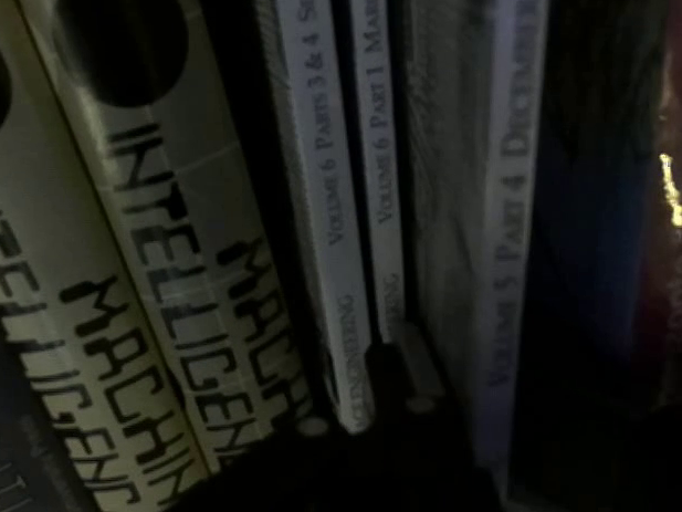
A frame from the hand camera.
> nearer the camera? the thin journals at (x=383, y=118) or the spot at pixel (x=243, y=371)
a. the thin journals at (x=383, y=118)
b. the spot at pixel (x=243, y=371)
a.
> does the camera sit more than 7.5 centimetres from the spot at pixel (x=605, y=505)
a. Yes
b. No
a.
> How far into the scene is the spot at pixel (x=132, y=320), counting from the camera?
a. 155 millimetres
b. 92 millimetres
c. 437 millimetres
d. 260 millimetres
a.
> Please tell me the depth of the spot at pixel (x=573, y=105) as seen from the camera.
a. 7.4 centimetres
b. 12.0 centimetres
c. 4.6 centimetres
b.
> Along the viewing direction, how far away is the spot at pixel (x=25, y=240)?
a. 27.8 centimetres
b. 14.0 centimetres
b.
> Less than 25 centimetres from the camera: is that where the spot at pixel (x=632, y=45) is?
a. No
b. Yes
b.
